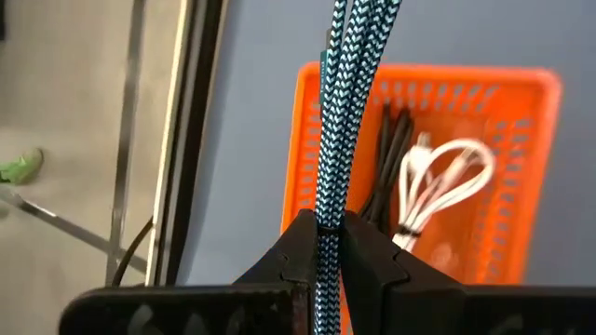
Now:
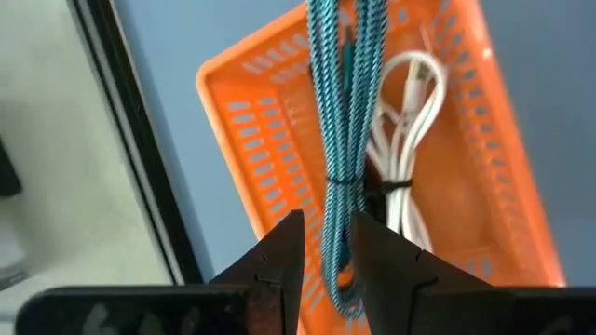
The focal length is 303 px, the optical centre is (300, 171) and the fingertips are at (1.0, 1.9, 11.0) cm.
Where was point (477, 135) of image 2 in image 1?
[491, 222]
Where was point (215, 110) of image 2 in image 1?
[302, 104]
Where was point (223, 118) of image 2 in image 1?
[303, 114]
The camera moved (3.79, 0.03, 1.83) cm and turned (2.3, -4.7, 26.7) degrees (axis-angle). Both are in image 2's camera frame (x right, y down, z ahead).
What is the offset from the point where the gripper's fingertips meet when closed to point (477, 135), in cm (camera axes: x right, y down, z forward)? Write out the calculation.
Same point in image 1: (491, 222)
Lens distortion: small
With the camera's turn undone = (491, 222) rotated by (-2.3, 4.7, -26.7) degrees = (533, 134)
Parallax in x = 533 − 477 = 56 px
Pixels from centre = 533 − 300 = 233 px
Depth = (focal length × move right − pixels from centre × move ahead) ÷ parallax = (303 × 3.79 − 233 × 1.83) ÷ 56 = (1148.37 − 426.39) ÷ 56 = 721.98 ÷ 56 = 12.9 cm
Right of the camera = (x − centre x) × depth ÷ focal length = (477 − 300) × 12.9 ÷ 303 = 7.5 cm
Down from the camera = (y − centre y) × depth ÷ focal length = (135 − 171) × 12.9 ÷ 303 = -1.5 cm
From the fingertips = (right, down, depth) − fingertips = (7.5, -1.5, 12.9) − (1.0, 1.9, 11.0) = (6.5, -3.4, 1.9) cm
Between the fingers? no
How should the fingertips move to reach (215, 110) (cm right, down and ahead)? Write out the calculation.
Same point in image 1: (302, 104)
Lens distortion: small
With the camera's turn undone = (302, 104) rotated by (-2.3, 4.7, -26.7) degrees = (299, 117)
Parallax in x = 299 − 215 = 84 px
Pixels from centre = 299 − 300 = -1 px
Depth = (focal length × move right − pixels from centre × move ahead) ÷ parallax = (303 × 3.79 − (-1) × 1.83) ÷ 84 = (1148.37 − (-1.83)) ÷ 84 = 1150.2 ÷ 84 = 13.7 cm
Right of the camera = (x − centre x) × depth ÷ focal length = (215 − 300) × 13.7 ÷ 303 = -3.8 cm
Down from the camera = (y − centre y) × depth ÷ focal length = (110 − 171) × 13.7 ÷ 303 = -2.8 cm
From the fingertips = (right, down, depth) − fingertips = (-3.8, -2.8, 13.7) − (1.0, 1.9, 11.0) = (-4.8, -4.7, 2.7) cm
Between the fingers? no
